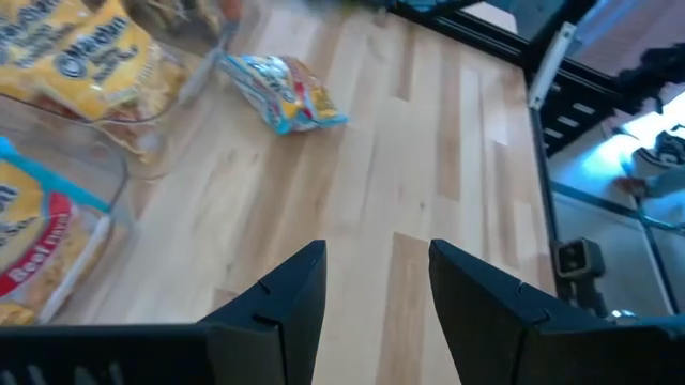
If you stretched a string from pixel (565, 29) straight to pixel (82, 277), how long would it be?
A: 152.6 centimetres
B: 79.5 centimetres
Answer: B
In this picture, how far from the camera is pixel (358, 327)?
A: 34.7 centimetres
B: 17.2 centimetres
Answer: A
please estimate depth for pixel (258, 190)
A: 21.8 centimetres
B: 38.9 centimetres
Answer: B
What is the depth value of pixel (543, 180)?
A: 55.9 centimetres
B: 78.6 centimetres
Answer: A
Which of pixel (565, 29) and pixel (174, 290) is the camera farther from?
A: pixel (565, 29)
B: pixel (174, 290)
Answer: A
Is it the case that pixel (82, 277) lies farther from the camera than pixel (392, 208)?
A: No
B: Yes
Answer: A
